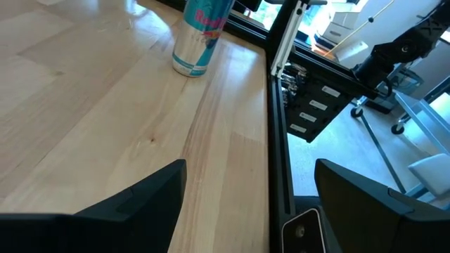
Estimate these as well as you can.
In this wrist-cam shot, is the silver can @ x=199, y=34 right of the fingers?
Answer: No
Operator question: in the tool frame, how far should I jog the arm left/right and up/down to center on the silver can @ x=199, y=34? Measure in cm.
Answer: Left by 4.3 cm and up by 6.8 cm
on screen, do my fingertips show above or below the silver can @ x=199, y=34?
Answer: Below
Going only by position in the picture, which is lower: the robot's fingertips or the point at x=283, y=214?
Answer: The point at x=283, y=214
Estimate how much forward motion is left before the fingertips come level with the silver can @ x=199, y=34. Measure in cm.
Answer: About 18.9 cm
